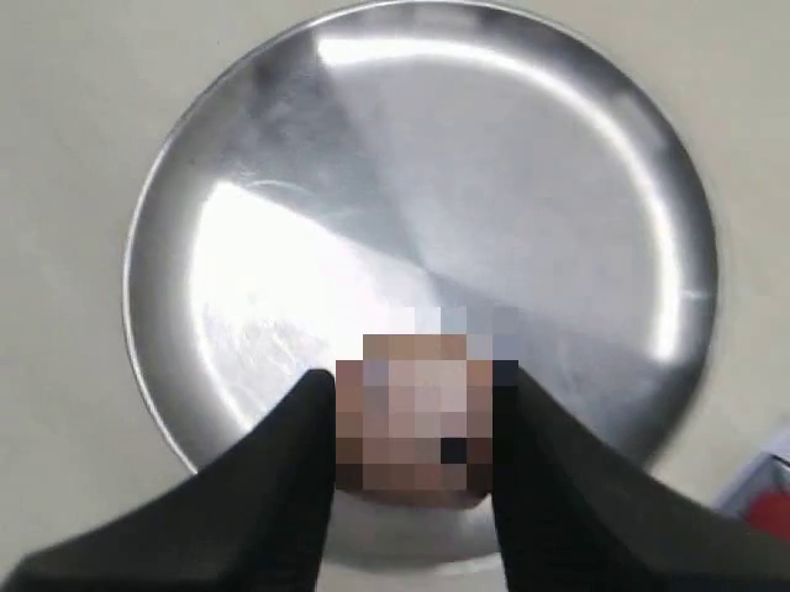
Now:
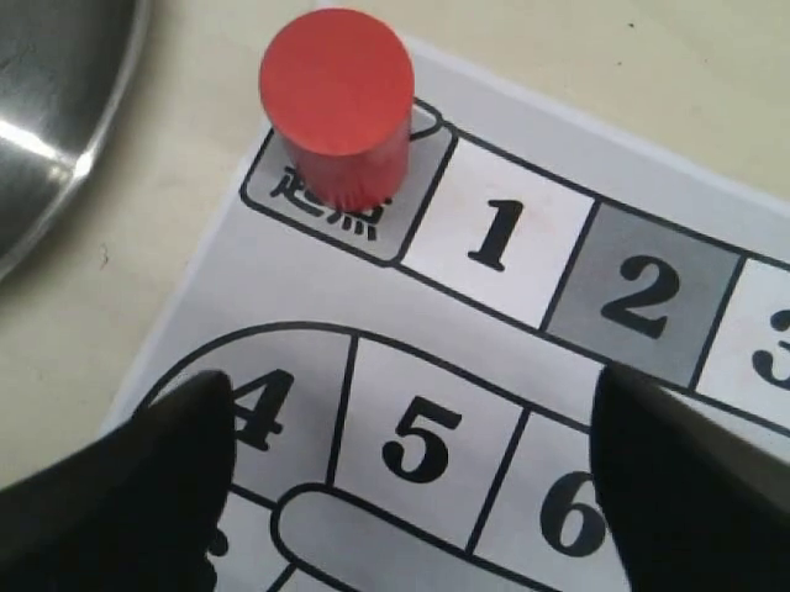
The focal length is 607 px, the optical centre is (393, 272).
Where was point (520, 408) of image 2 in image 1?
out of view
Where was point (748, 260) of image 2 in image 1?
out of view
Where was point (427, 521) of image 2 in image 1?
out of view
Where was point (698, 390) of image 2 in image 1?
out of view
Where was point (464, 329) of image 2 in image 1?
out of view
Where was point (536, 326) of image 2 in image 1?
out of view
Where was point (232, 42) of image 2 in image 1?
[713, 410]
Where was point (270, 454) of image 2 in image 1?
out of view
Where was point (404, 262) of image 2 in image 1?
out of view
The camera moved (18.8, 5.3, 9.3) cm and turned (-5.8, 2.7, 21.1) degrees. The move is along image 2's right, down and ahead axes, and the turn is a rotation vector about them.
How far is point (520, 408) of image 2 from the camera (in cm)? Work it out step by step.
In image 1: out of view, so can't triangulate
Depth by eye ≈ 17.7 cm
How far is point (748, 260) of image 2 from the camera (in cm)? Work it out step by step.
In image 1: out of view, so can't triangulate
Depth by eye ≈ 18.3 cm
